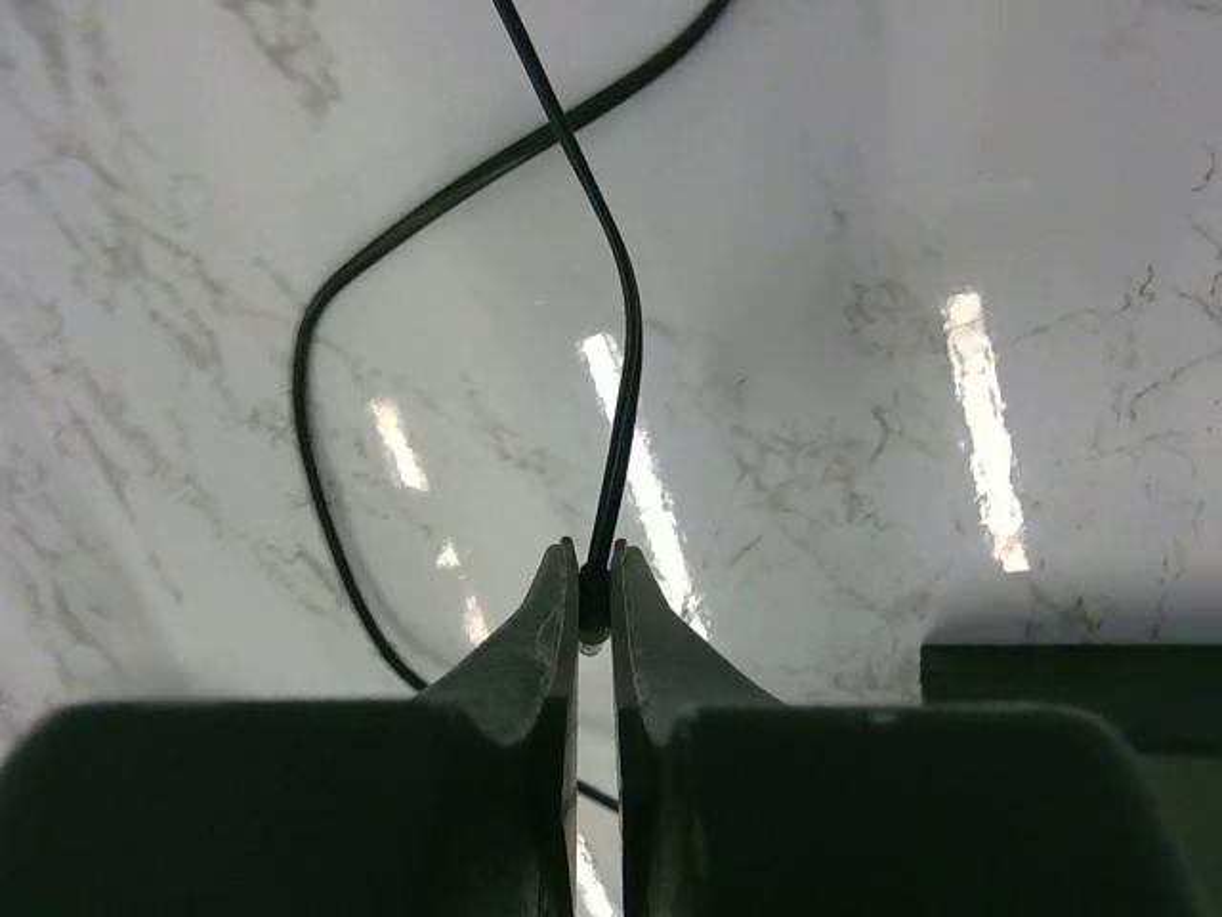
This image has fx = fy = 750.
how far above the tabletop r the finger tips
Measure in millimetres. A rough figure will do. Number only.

61

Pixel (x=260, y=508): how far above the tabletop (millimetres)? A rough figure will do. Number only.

0

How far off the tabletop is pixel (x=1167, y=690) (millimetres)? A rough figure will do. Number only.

18

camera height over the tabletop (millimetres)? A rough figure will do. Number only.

182

